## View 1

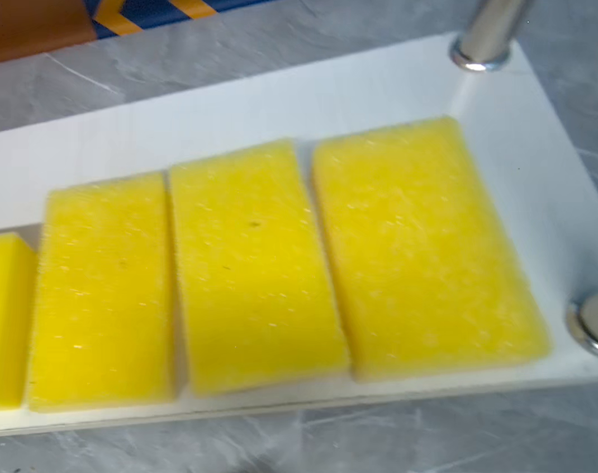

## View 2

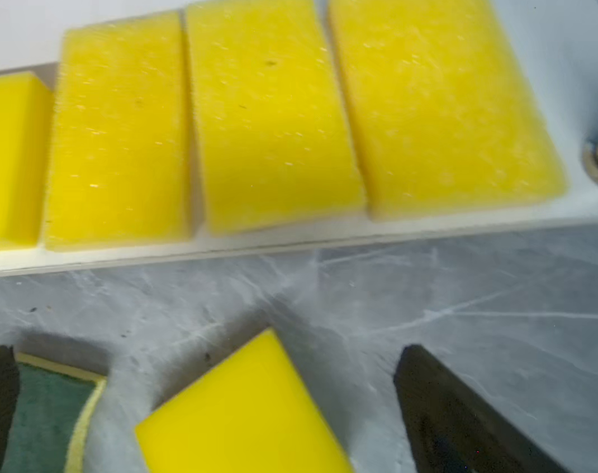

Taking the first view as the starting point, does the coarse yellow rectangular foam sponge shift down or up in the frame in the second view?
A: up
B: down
A: up
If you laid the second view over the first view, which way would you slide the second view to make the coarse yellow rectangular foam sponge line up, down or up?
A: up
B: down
B: down
